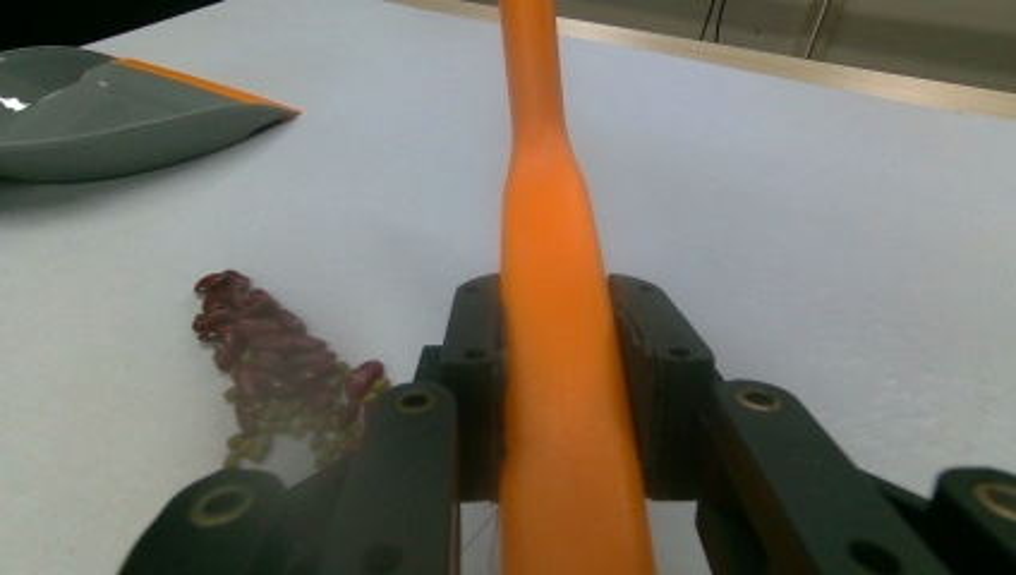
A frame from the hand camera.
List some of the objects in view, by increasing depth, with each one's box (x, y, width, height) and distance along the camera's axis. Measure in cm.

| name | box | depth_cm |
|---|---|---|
| red bean | [338, 402, 24, 27] | 16.3 |
| red bean | [235, 395, 24, 41] | 16.5 |
| red bean | [304, 383, 29, 29] | 16.9 |
| red bean | [345, 359, 38, 41] | 17.4 |
| red bean | [232, 364, 41, 36] | 17.4 |
| red bean | [249, 350, 41, 29] | 17.9 |
| red bean | [285, 350, 53, 19] | 18.0 |
| red bean | [213, 347, 24, 27] | 18.0 |
| red bean | [290, 335, 38, 17] | 18.5 |
| red bean | [247, 333, 43, 22] | 18.5 |
| red bean | [235, 319, 45, 19] | 18.9 |
| red bean | [276, 309, 31, 26] | 19.2 |
| red bean | [192, 309, 40, 24] | 19.3 |
| red bean | [242, 288, 36, 28] | 19.8 |
| red bean | [201, 292, 31, 19] | 20.1 |
| red bean | [223, 268, 29, 24] | 20.9 |
| gray dustpan | [0, 46, 297, 136] | 31.8 |

